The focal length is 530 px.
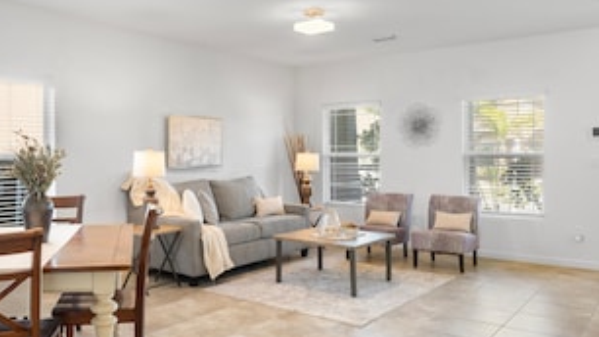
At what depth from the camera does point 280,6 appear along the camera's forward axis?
4.76m

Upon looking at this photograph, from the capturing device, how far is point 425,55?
7.07 meters

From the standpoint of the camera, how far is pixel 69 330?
9.15ft

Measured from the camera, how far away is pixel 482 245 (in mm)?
6798

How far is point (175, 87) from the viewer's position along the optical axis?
19.7 ft

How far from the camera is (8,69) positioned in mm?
4241

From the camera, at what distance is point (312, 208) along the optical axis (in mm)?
6775

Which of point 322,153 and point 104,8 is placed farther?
point 322,153

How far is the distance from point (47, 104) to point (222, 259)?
2186 mm

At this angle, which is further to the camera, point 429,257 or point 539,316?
point 429,257

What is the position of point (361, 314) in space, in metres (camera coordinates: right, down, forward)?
(0.44, 1.11, 4.23)

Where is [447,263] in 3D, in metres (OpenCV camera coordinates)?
(1.60, 1.06, 6.38)

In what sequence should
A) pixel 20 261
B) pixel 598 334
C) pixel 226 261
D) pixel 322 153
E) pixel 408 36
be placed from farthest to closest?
pixel 322 153, pixel 408 36, pixel 226 261, pixel 598 334, pixel 20 261

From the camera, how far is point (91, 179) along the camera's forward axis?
497cm

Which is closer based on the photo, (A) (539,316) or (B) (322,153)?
(A) (539,316)

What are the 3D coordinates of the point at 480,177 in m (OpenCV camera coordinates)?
(2.11, 0.10, 6.87)

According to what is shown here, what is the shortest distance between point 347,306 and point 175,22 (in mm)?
3091

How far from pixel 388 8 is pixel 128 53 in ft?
8.61

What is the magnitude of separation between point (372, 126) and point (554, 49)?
2.32 meters

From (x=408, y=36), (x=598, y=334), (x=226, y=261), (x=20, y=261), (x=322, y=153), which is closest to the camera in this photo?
(x=20, y=261)

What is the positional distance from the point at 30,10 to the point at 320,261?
3789mm

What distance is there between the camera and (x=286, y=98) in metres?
8.00

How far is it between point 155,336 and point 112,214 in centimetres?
199
